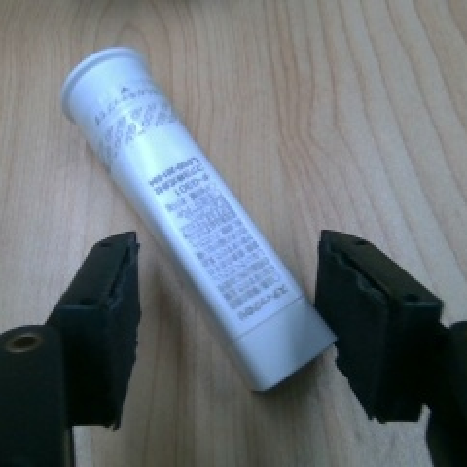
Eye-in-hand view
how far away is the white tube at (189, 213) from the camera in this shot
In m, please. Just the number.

0.095

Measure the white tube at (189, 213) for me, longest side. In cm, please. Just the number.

8.8

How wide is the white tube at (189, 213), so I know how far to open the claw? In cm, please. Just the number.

2.0

